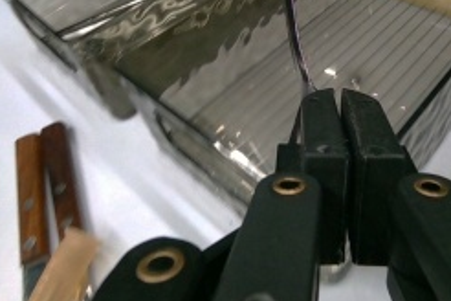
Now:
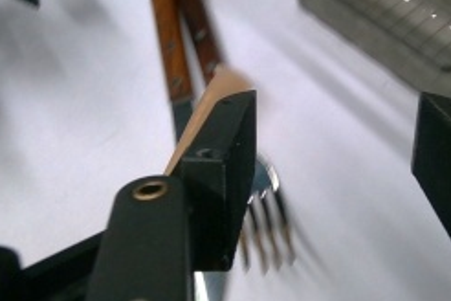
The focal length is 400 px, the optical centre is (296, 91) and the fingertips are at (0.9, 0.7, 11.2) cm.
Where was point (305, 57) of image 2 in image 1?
[161, 200]
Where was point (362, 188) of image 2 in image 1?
out of view
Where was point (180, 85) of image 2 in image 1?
[33, 247]
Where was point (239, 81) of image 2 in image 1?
[85, 249]
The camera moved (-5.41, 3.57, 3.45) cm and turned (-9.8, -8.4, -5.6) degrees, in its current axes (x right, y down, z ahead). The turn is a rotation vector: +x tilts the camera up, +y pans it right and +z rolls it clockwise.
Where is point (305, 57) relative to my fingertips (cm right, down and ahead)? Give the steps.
Same point in image 1: (161, 200)
Lens distortion: small
With the camera's turn undone = (161, 200) rotated by (9.8, 8.4, 5.6) degrees = (220, 117)
Parallax in x = 220 - 305 = -85 px
Pixels from centre = 220 - 296 = -76 px
Depth = (focal length · move right - pixels from centre · move ahead) / parallax = (400 · (-5.41) - (-76) · 3.45) / (-85) = (-2164 - (-262.2)) / (-85) = -1901.8 / (-85) = 22.4 cm
Right of the camera = (x - centre x) · depth / focal length = (305 - 296) · 22.4 / 400 = 0.5 cm
Down from the camera = (y - centre y) · depth / focal length = (57 - 91) · 22.4 / 400 = -1.9 cm
Offset = (right, down, depth) - fingertips = (0.5, -1.9, 22.4) - (0.9, 0.7, 11.2) = (-0.4, -2.6, 11.2) cm
Is that point where the fingertips would close? no
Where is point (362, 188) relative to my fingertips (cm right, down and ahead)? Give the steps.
Same point in image 1: out of view, so can't triangulate
Depth ≈ 17.7 cm
Right of the camera = (x - centre x) · depth / focal length = (362 - 296) · 17.7 / 400 = 2.9 cm
Down from the camera = (y - centre y) · depth / focal length = (188 - 91) · 17.7 / 400 = 4.3 cm
Offset = (right, down, depth) - fingertips = (2.9, 4.3, 17.7) - (0.9, 0.7, 11.2) = (2.0, 3.6, 6.5) cm
Is that point where the fingertips would close? no
